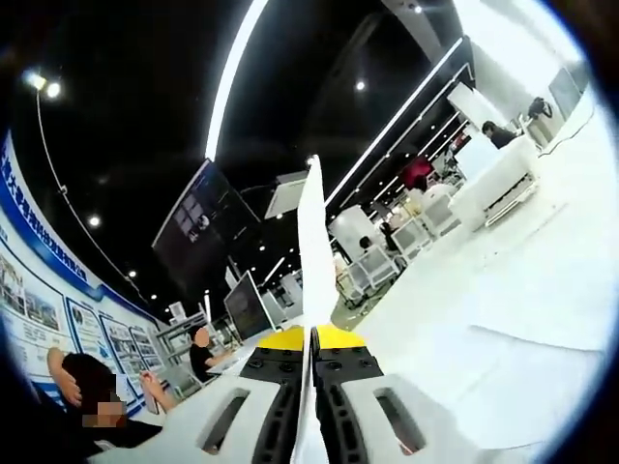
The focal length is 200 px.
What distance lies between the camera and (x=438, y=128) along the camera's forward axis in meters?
4.665

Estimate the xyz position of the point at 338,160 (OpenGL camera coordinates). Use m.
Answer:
(0.574, 1.481, -3.865)

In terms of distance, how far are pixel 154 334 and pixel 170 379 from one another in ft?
4.997

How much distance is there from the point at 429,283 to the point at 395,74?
3.515m

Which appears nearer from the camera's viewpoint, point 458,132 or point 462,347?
point 462,347

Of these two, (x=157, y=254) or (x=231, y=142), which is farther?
(x=231, y=142)

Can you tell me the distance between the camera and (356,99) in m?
2.620

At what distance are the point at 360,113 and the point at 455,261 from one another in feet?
10.743

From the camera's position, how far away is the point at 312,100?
90.87 inches

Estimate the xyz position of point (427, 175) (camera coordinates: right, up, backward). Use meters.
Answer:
(1.688, 0.861, -2.514)

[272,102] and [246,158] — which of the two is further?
[246,158]

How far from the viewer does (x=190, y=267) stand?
81.1cm

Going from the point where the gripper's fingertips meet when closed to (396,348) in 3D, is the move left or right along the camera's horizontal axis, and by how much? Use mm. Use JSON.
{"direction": "right", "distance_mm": 161}

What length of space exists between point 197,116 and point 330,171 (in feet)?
9.500

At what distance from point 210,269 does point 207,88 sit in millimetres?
1804

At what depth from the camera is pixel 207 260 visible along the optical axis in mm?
785

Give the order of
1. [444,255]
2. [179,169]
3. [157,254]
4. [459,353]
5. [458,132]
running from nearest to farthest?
1. [459,353]
2. [444,255]
3. [157,254]
4. [179,169]
5. [458,132]

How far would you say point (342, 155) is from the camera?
3.774 metres

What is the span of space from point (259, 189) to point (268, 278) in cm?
283.5

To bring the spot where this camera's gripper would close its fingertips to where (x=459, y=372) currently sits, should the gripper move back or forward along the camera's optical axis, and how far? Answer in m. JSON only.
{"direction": "forward", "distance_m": 0.027}

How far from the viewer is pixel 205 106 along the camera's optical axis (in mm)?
1593

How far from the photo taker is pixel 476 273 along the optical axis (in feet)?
1.118

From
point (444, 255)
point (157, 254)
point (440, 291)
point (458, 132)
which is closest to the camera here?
point (440, 291)

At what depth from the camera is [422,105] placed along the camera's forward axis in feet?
11.566

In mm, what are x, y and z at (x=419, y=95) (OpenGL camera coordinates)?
(2339, 3003, -3141)

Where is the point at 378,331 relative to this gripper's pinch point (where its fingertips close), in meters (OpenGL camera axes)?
(0.174, -0.206, -0.359)

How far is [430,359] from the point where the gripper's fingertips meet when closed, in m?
0.241
